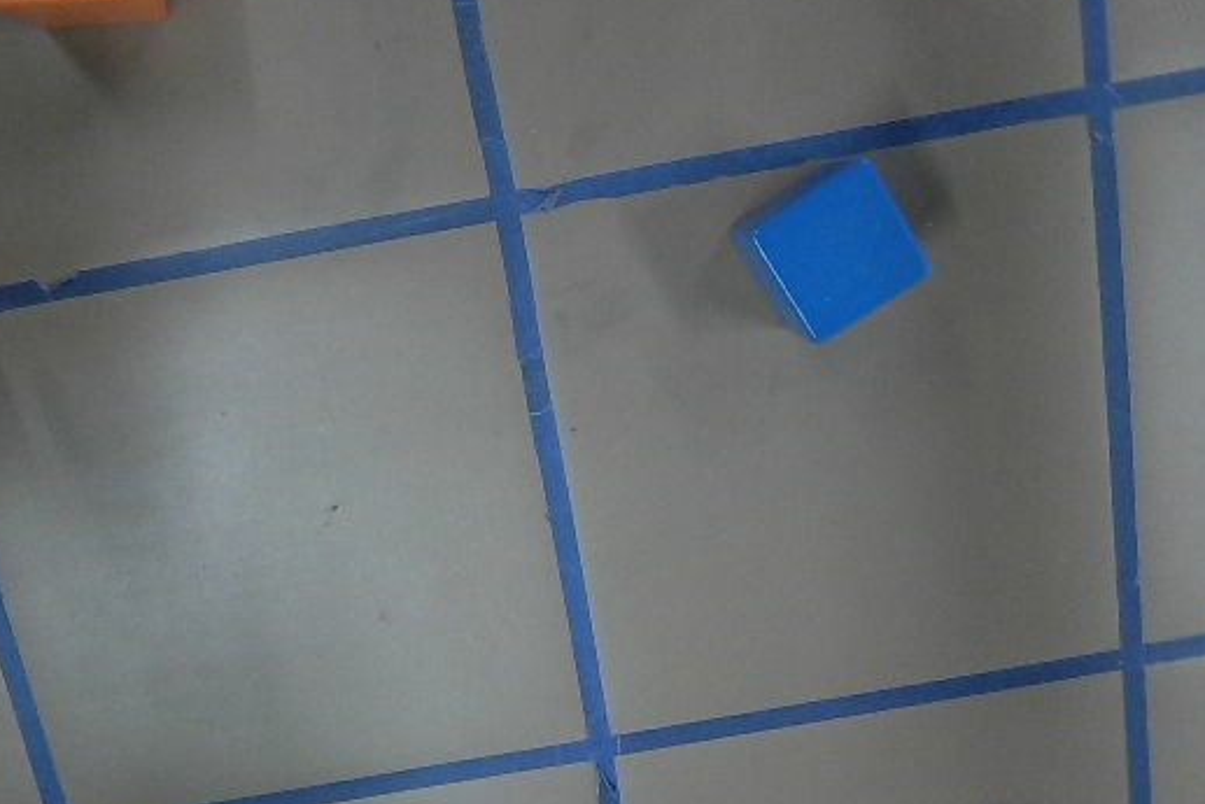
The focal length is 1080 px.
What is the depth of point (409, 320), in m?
0.441
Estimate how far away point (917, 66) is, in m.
0.422
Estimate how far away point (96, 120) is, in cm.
42.3
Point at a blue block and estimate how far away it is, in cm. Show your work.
Pixel: (830, 250)
Endpoints: (767, 290), (897, 212)
Span in pixels = sqrt((897 - 767)^2 + (290 - 212)^2) = 152 px
Actual span: about 5.2 cm
Depth = focal length * actual span / span in pixels = 1080 * 5.2 / 152 = 36.9 cm
